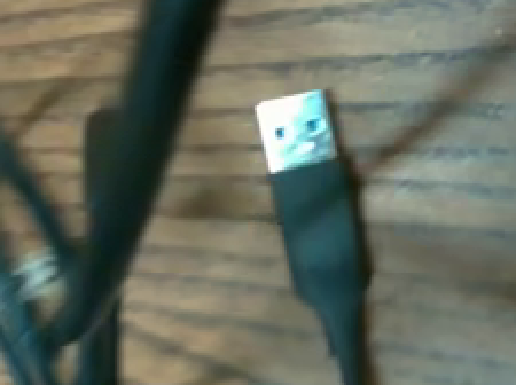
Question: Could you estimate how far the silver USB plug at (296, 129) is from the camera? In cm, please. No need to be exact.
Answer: 14 centimetres

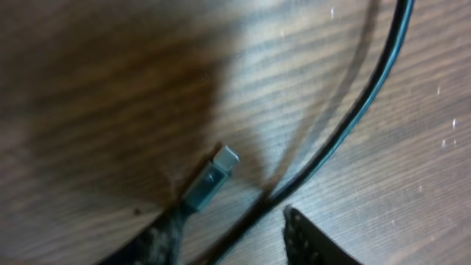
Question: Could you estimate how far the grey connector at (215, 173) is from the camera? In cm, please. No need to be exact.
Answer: 10 centimetres

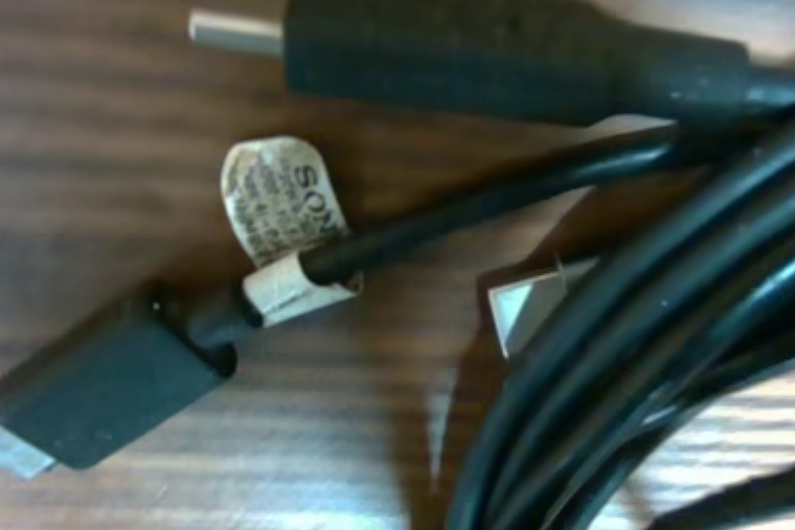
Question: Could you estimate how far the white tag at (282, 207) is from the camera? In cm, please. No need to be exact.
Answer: 6 centimetres

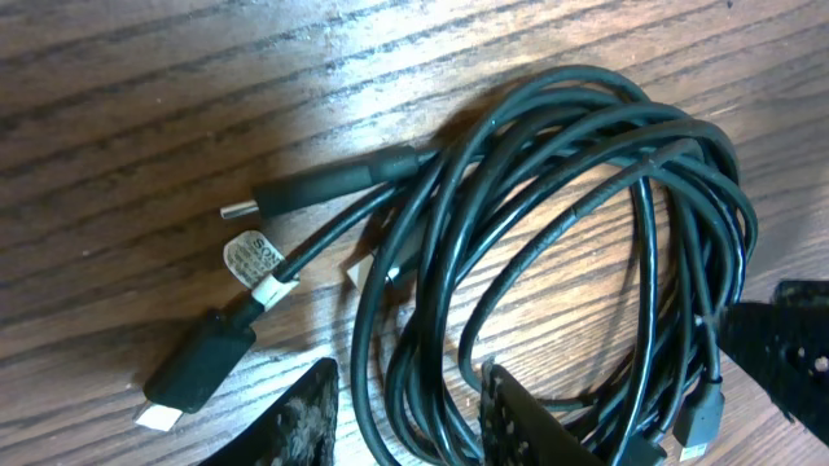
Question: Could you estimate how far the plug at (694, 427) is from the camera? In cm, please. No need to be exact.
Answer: 16 centimetres

